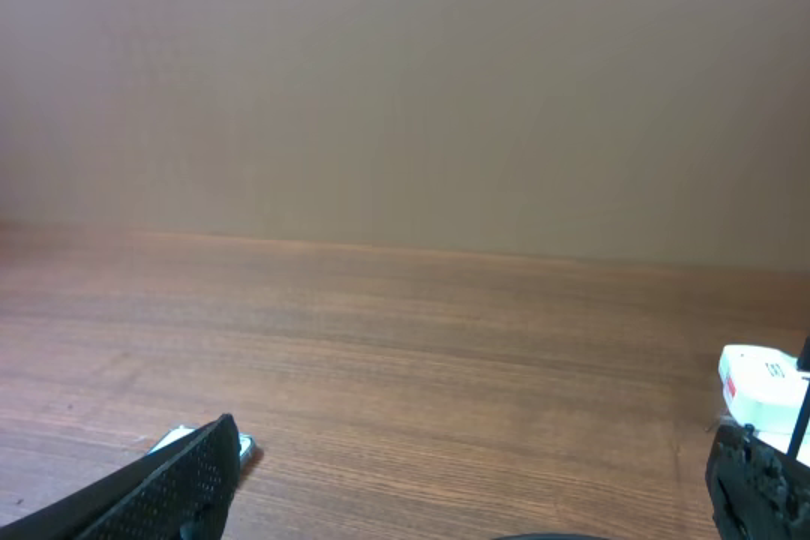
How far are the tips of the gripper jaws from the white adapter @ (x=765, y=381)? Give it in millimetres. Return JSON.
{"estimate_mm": 293}

